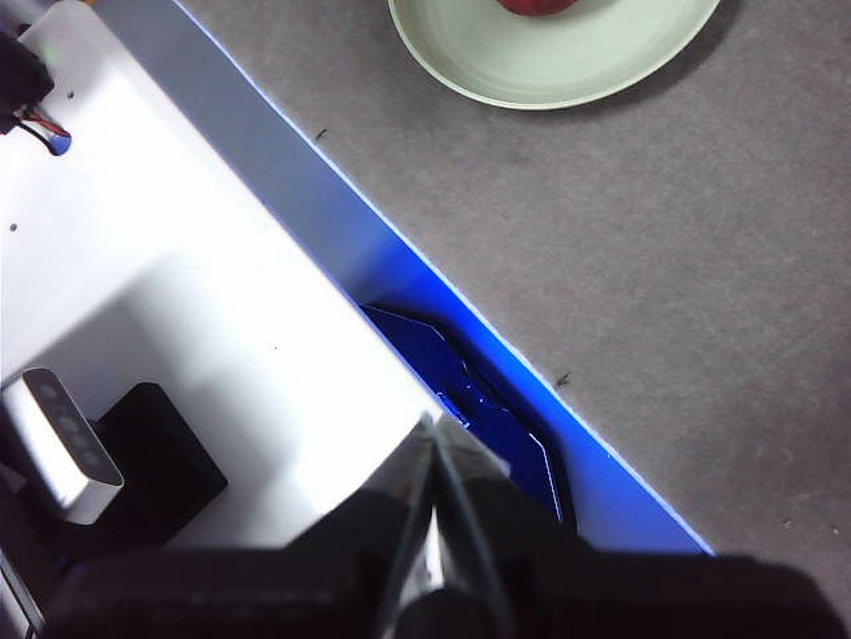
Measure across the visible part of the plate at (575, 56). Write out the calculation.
True size ≈ 15.1 cm
Edges: (412, 54), (676, 54)
Size in pixels = 676 - 412 = 264 px
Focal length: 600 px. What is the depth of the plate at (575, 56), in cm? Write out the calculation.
Depth = focal length * true size / size in pixels = 600 * 15.1 / 264 = 34.3 cm
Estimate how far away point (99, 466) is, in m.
0.28
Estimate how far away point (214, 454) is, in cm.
36.4
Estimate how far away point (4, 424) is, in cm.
27.3
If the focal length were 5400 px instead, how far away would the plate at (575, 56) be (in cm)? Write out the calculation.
Depth = focal length * true size / size in pixels = 5400 * 15.1 / 264 = 308.9 cm
